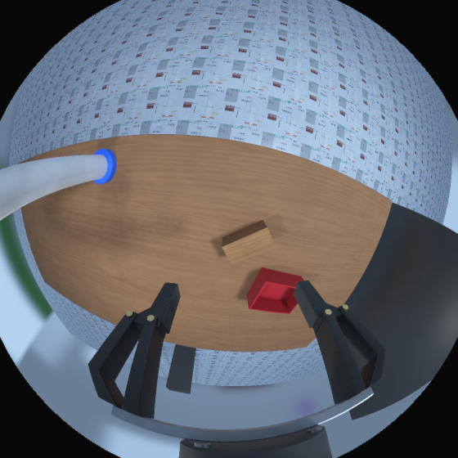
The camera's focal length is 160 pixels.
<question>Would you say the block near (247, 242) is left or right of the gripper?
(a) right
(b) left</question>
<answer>a</answer>
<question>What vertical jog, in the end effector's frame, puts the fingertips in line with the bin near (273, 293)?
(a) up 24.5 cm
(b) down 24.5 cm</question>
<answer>b</answer>
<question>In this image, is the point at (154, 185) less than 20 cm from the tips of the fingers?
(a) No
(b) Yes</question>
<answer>a</answer>
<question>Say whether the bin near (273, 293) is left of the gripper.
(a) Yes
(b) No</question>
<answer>b</answer>
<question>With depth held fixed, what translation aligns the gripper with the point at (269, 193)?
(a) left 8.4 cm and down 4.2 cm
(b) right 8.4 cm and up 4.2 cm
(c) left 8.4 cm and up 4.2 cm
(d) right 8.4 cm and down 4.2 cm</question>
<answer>b</answer>
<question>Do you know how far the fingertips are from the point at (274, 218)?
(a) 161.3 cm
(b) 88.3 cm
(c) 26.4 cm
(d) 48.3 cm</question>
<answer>c</answer>
